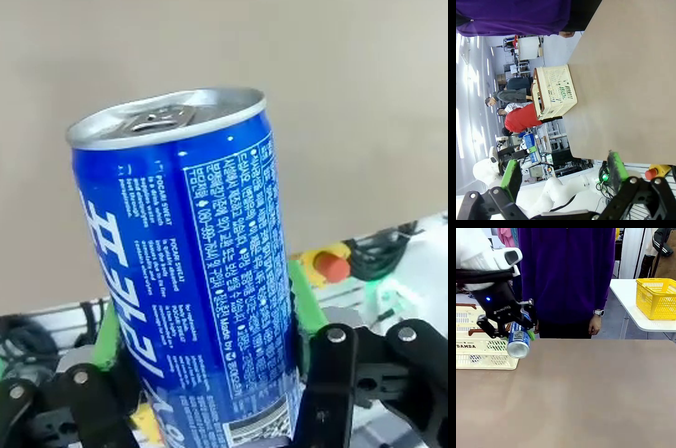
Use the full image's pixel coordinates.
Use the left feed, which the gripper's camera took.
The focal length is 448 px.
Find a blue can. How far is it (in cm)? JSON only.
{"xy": [187, 259], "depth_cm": 9.9}
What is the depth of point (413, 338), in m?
0.103
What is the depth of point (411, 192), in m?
0.581
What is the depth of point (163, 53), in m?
0.423
